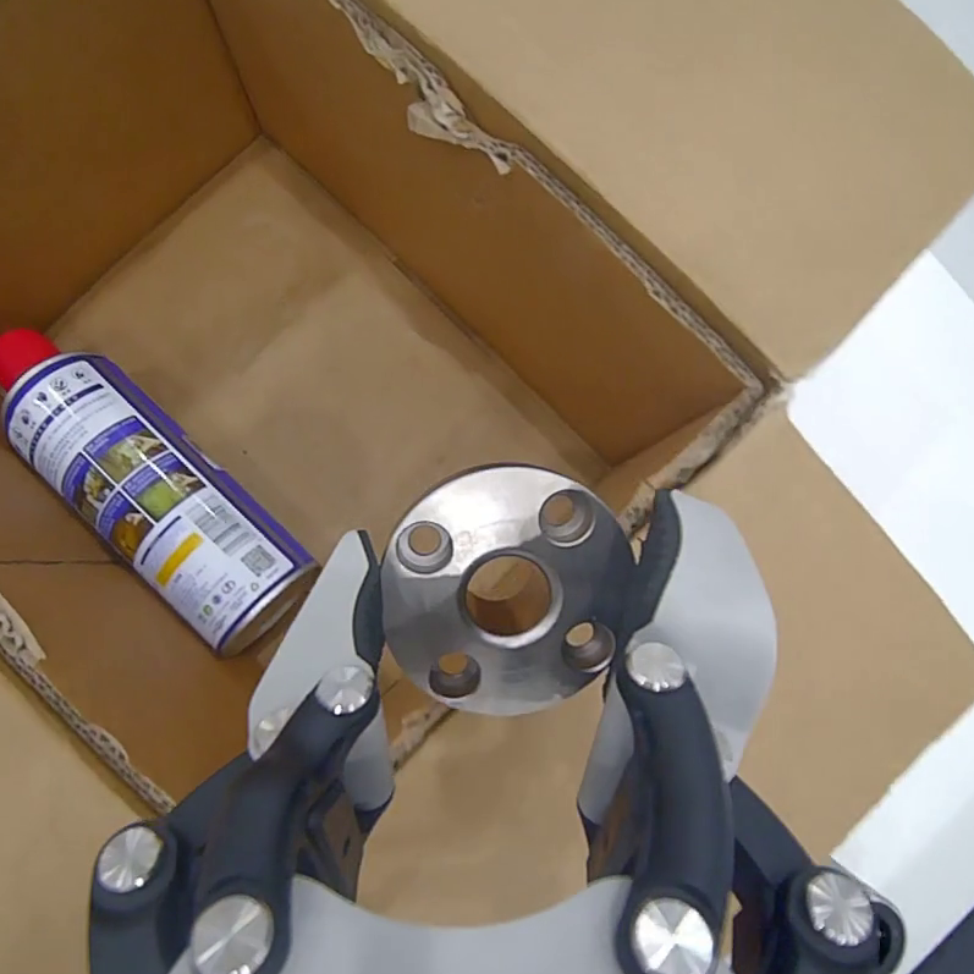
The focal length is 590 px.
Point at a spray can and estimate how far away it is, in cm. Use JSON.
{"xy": [191, 533], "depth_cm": 25.9}
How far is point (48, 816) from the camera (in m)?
0.163
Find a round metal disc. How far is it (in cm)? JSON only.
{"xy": [523, 519], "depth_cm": 11.3}
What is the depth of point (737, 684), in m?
0.085
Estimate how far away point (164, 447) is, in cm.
26.9
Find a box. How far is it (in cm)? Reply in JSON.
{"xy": [403, 205], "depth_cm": 27.6}
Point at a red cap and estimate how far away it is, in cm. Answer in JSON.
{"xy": [17, 348], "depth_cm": 27.6}
